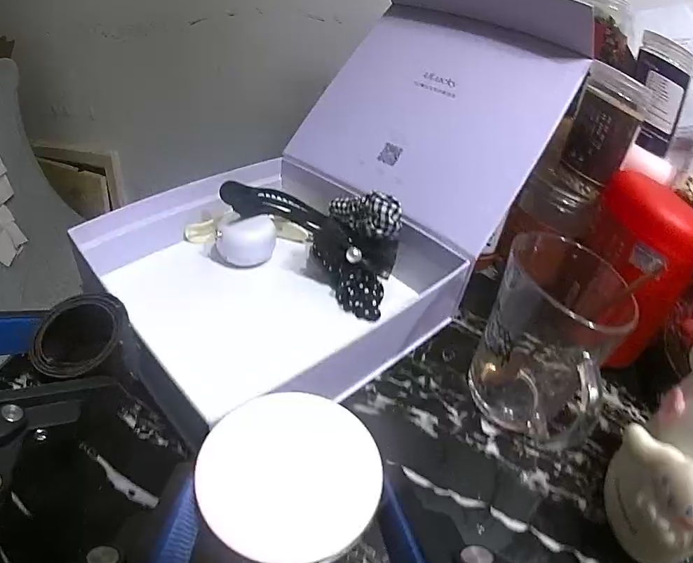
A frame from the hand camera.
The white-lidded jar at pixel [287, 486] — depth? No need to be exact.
100 millimetres

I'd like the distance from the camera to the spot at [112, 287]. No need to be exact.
326 millimetres

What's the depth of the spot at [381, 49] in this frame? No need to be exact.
402 millimetres

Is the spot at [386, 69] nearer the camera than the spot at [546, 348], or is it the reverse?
The spot at [546, 348]

